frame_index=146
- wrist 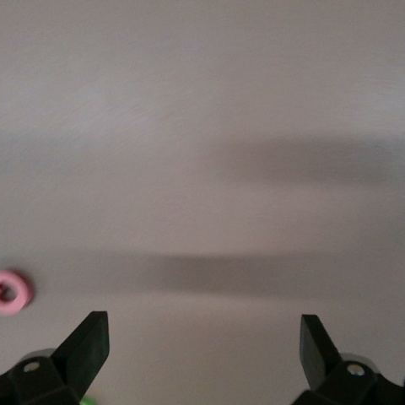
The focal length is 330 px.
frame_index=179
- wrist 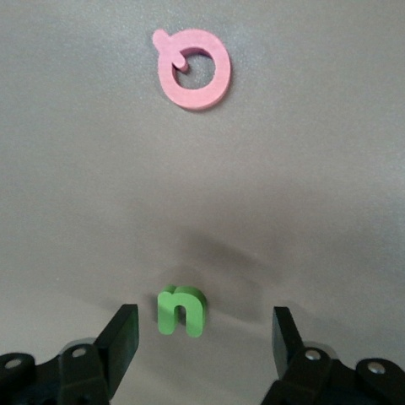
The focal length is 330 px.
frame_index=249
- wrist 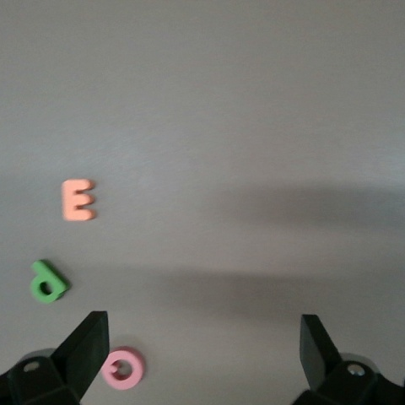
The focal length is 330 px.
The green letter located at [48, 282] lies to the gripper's left.
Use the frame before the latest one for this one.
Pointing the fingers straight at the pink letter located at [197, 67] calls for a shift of 0.3 centimeters to the left and 12.6 centimeters up.
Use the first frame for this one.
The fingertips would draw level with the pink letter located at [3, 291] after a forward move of 8.2 centimeters.
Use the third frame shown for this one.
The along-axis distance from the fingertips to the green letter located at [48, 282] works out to 10.0 centimeters.
